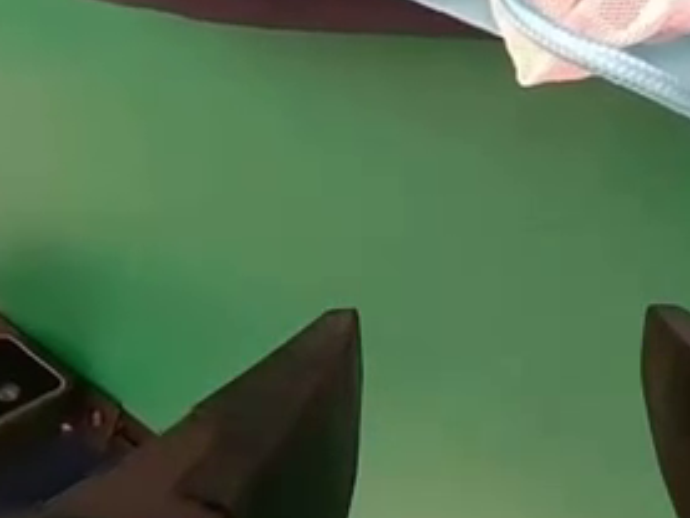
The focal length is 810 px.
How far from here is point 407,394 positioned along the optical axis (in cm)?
29.0

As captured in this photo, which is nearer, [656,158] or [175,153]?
[656,158]

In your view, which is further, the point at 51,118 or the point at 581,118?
the point at 51,118

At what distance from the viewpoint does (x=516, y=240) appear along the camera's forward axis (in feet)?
0.84

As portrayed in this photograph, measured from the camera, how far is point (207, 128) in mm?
311

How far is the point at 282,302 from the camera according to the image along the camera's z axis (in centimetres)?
31.0

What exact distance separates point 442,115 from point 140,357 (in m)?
0.17

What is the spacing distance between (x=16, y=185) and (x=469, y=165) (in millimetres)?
214

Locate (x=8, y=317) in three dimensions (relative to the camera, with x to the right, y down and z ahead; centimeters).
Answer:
(-15.1, 2.6, 38.9)

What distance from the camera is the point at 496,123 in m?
0.25

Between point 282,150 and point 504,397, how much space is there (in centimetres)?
11.7

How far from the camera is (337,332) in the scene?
0.09 metres

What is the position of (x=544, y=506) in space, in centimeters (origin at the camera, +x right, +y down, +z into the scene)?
(6.8, 8.4, 27.3)

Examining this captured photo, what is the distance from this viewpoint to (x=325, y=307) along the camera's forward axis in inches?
11.81

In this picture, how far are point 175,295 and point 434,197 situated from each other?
122 millimetres

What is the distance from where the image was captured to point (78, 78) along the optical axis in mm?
340

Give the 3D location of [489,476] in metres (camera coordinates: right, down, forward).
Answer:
(0.051, 0.075, 0.281)

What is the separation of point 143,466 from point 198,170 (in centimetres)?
26.0

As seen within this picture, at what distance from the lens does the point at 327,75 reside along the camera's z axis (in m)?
0.28

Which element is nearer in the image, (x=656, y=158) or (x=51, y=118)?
(x=656, y=158)

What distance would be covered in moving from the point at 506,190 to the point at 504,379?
6.4cm
